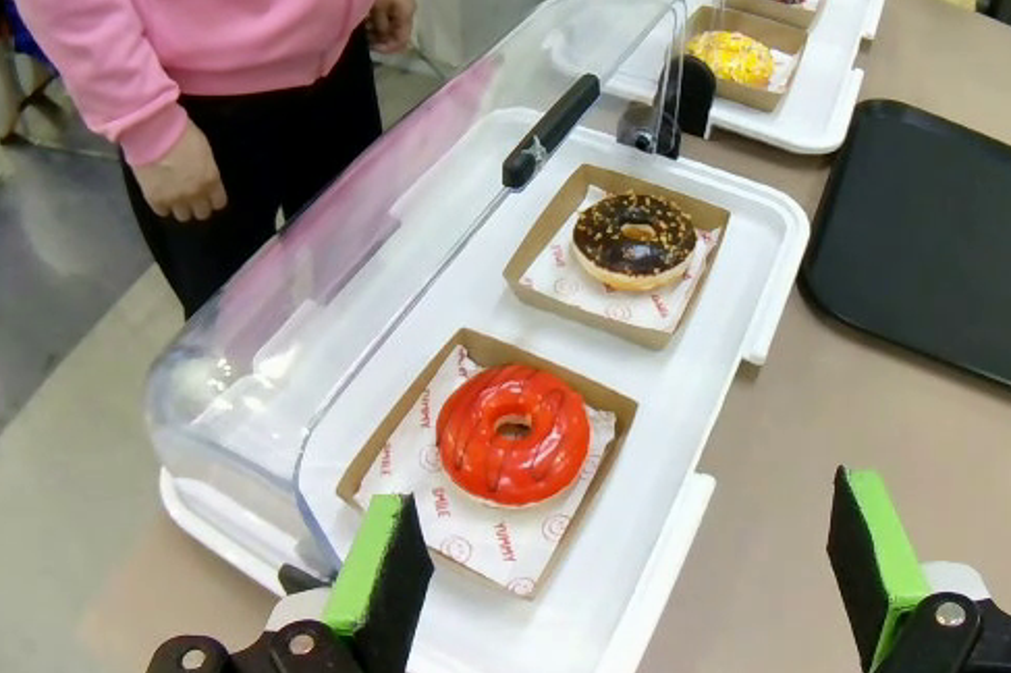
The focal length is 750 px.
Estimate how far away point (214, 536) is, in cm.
39.0
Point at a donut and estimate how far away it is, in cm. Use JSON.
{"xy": [511, 428], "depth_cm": 45.4}
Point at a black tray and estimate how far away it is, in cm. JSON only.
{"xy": [945, 252], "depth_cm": 61.6}
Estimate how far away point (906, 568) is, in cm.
10.2
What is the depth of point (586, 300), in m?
0.548
